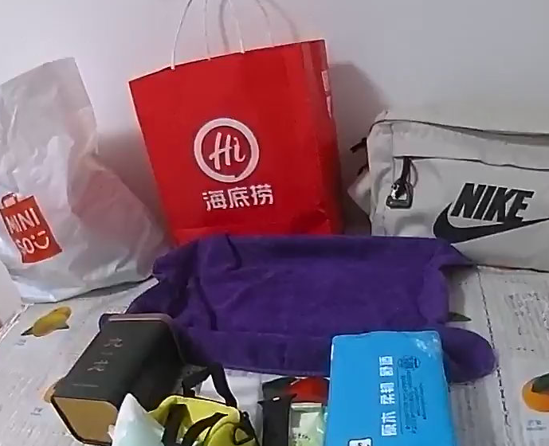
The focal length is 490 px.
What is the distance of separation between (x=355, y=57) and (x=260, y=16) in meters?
0.15

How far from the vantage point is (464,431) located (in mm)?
332

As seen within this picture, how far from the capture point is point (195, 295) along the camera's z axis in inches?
22.94

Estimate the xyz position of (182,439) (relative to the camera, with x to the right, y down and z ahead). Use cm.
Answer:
(-6.7, 14.4, 30.9)

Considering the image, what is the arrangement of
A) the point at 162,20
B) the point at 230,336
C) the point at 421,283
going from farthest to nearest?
the point at 162,20 > the point at 421,283 > the point at 230,336

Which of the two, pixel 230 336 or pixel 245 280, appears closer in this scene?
pixel 230 336

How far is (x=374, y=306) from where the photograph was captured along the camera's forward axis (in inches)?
19.92

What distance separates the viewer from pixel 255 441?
0.33m

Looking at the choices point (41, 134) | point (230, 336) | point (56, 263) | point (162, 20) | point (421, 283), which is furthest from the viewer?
point (162, 20)

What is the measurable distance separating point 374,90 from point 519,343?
412 mm

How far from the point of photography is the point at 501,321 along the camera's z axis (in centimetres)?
44.6

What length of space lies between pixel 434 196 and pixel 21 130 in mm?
509

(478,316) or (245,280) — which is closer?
(478,316)

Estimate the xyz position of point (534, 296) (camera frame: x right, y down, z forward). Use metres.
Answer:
(0.280, 0.069, 0.476)

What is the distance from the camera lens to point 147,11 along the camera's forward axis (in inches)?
26.74

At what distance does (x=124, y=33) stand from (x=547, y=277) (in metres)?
0.68

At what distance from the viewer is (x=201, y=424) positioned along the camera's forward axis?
322mm

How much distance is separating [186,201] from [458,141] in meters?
0.35

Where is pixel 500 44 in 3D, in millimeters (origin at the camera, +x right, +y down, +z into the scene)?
(301, -272, 616)

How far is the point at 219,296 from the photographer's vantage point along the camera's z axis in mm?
581

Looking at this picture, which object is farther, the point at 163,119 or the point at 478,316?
the point at 163,119

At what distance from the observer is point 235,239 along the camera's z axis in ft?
2.13

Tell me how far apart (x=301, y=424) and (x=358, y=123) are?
1.547 feet
